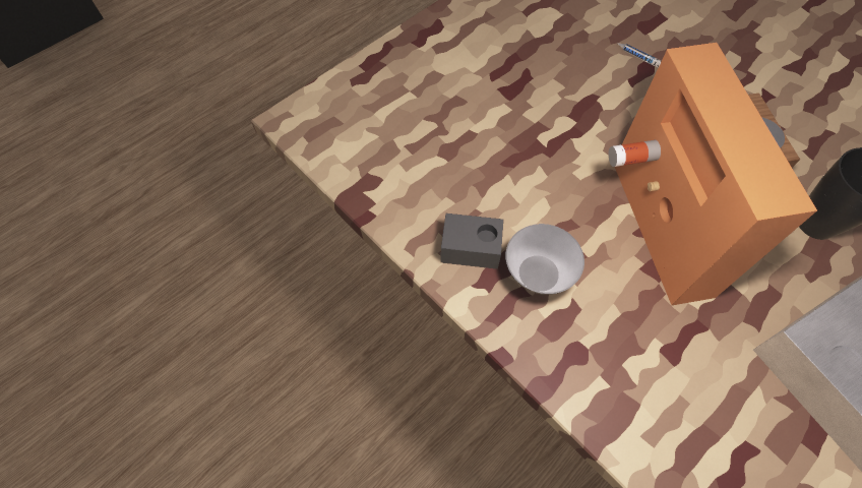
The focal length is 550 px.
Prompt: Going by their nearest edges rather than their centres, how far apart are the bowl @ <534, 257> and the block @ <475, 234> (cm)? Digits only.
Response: 0.7

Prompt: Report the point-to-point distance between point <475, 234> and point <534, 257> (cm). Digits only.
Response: 7.8

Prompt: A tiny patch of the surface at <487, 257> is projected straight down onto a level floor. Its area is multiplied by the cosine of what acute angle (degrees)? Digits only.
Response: 88

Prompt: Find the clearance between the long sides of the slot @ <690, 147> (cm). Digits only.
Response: 5.1

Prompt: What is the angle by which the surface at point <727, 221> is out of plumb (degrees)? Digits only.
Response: 0

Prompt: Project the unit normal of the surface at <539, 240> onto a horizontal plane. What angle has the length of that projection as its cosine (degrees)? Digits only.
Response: 26

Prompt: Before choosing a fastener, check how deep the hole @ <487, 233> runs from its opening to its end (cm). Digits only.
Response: 1.4

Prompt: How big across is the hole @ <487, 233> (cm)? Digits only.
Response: 2.3

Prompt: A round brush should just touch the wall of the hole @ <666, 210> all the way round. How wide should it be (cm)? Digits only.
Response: 2.8

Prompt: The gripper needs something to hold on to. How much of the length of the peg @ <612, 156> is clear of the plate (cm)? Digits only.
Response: 4.8

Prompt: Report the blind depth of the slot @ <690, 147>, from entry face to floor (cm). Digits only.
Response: 1.0

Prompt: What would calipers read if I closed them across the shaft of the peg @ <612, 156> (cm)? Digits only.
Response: 2.2

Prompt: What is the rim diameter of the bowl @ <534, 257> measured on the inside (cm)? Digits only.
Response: 8.1

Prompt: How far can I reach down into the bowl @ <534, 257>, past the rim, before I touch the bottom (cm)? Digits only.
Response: 4.0

